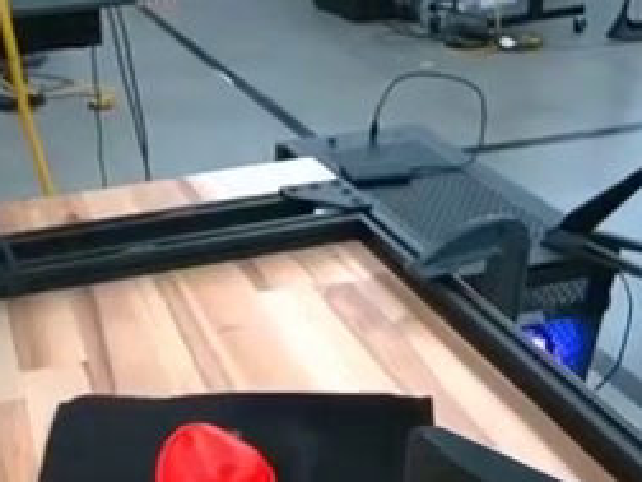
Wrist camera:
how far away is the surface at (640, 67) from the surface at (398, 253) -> 12.8 ft
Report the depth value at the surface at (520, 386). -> 1.8 ft
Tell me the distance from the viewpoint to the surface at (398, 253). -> 2.1 ft
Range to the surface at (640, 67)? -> 13.9 ft
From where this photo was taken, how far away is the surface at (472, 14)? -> 14.6 ft
